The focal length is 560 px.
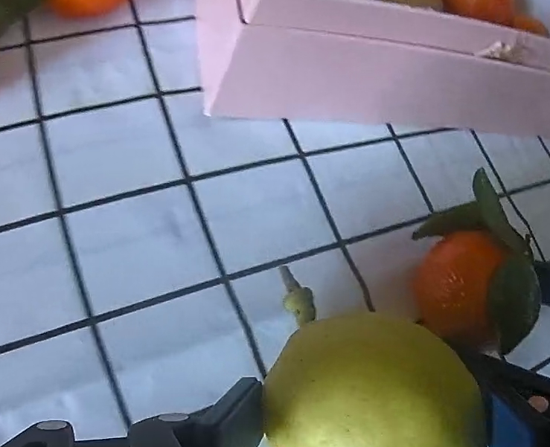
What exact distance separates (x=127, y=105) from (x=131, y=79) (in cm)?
1.3

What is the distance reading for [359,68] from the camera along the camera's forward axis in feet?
0.66

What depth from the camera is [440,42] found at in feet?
0.63

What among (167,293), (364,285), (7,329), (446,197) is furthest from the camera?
(446,197)

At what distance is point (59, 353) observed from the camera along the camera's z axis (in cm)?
16.2

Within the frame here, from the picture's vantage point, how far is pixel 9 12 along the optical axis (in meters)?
0.19

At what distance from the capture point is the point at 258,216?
20.4cm

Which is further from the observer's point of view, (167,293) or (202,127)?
(202,127)

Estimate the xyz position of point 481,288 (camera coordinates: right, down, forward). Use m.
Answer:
(0.070, 0.022, 0.179)

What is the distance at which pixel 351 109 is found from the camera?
22.7 centimetres

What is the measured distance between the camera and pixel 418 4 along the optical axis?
0.797 ft

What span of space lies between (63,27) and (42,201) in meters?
0.08

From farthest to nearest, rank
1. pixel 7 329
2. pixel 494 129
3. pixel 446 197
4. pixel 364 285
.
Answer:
pixel 494 129 → pixel 446 197 → pixel 364 285 → pixel 7 329

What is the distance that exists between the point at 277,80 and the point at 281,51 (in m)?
0.01

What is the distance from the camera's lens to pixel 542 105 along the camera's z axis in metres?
0.24

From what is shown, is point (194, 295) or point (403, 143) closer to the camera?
point (194, 295)

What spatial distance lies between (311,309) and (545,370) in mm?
110

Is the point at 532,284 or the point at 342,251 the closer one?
the point at 532,284

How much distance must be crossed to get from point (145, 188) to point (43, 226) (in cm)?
3.9

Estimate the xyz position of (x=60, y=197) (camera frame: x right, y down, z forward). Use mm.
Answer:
(-75, -10, 184)

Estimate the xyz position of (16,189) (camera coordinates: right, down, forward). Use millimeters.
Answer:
(-91, -13, 180)

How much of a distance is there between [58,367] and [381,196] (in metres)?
0.14

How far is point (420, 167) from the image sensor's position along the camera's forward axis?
0.780 feet
